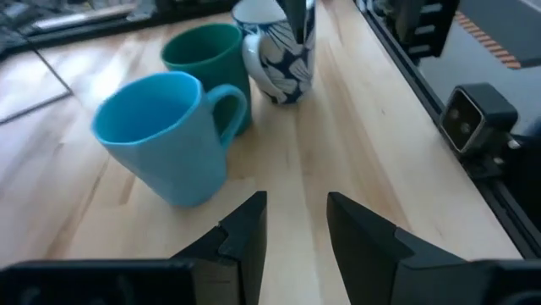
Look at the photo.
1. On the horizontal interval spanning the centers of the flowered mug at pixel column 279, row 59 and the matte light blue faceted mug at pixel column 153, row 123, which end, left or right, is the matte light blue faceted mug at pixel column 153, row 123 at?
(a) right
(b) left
(b) left
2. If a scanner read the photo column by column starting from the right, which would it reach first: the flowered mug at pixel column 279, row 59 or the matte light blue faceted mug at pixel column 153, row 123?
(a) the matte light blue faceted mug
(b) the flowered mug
(b) the flowered mug
